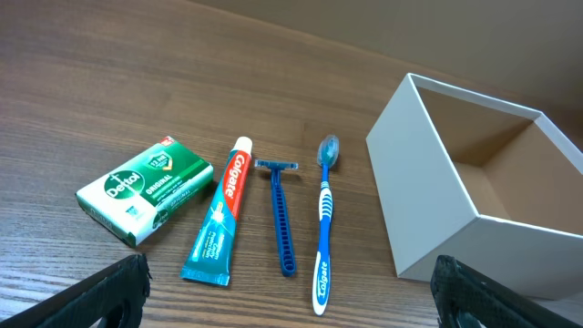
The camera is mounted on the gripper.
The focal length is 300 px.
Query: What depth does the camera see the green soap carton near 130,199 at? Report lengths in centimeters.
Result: I'd say 21.3 centimeters.
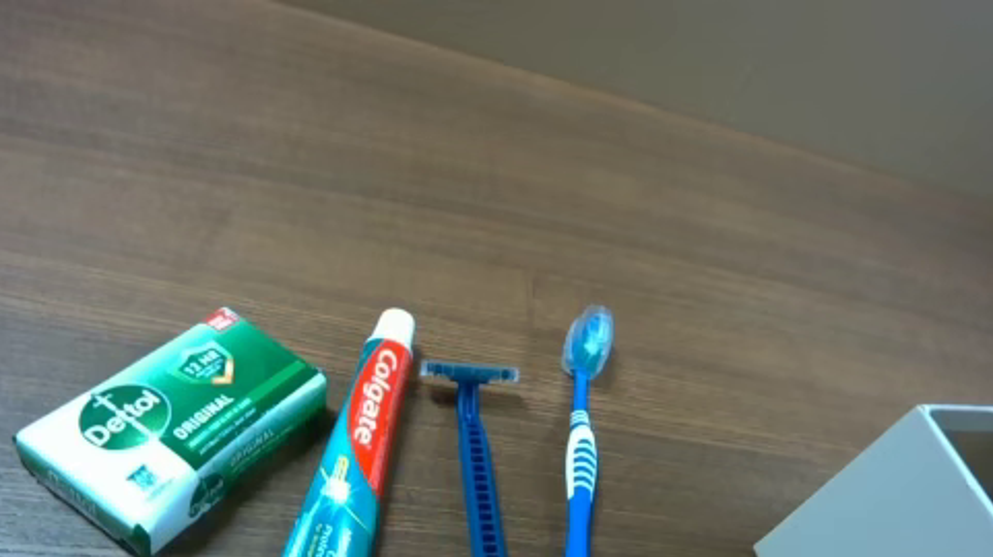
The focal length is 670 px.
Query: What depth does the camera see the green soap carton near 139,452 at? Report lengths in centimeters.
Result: I'd say 21.3 centimeters.
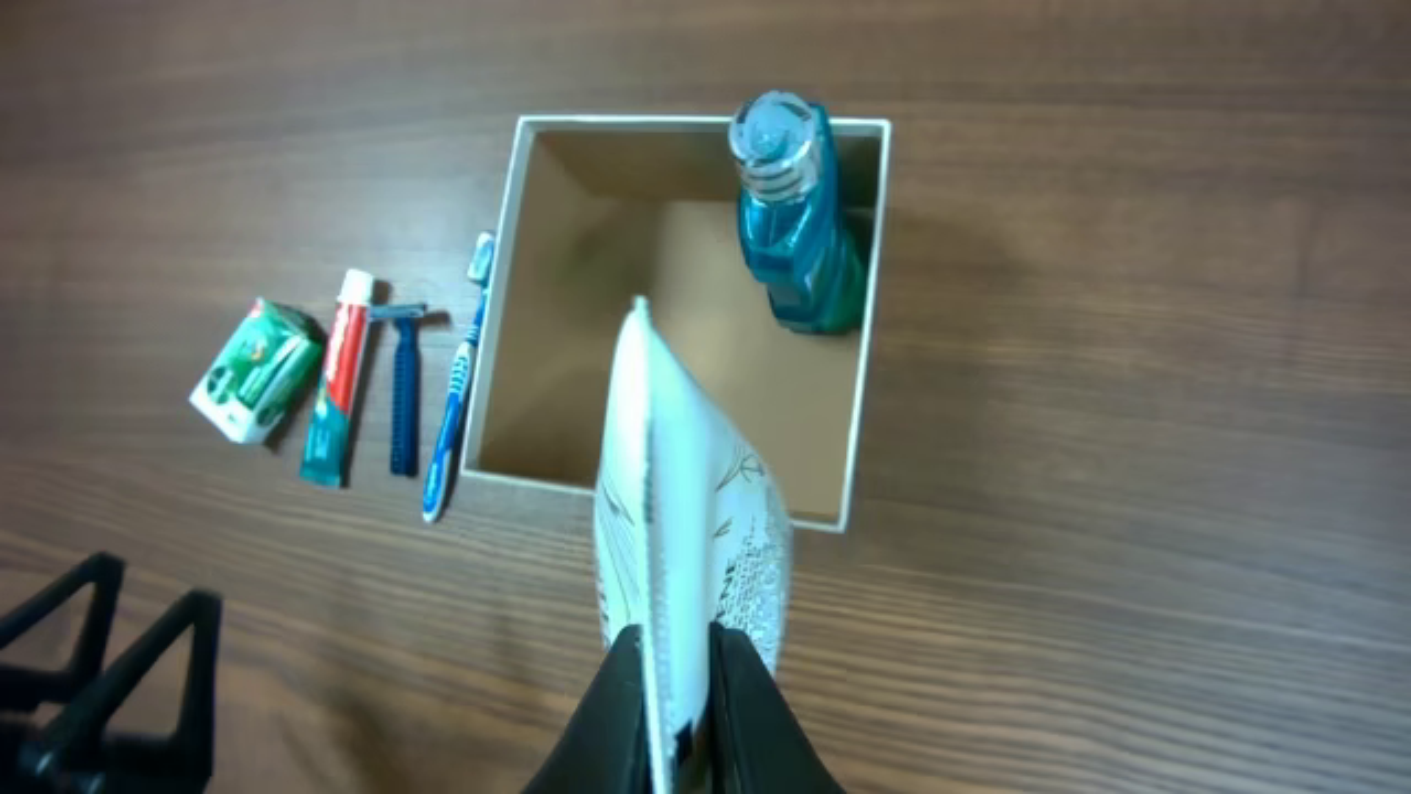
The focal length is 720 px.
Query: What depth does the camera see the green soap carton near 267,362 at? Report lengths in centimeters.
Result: I'd say 47.3 centimeters.
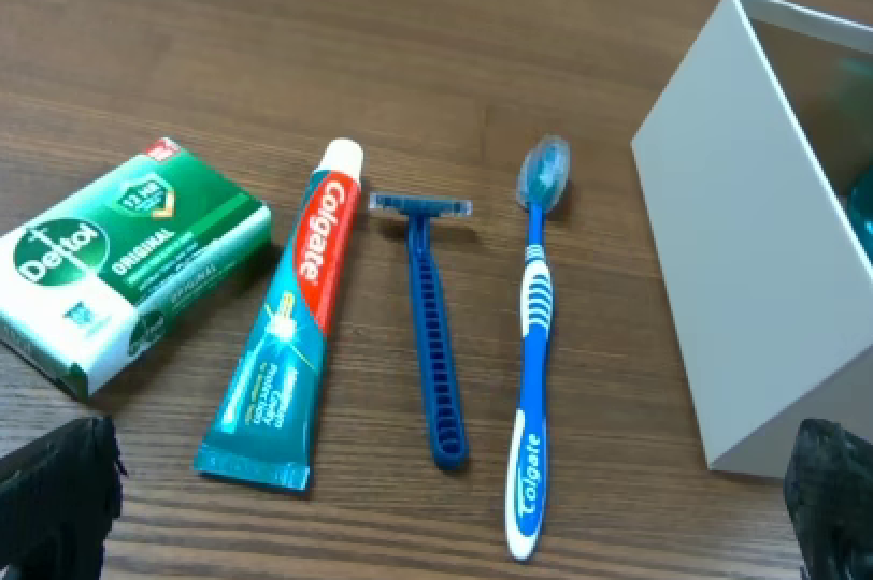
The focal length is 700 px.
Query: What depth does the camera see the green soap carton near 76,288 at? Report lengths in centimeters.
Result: I'd say 21.3 centimeters.
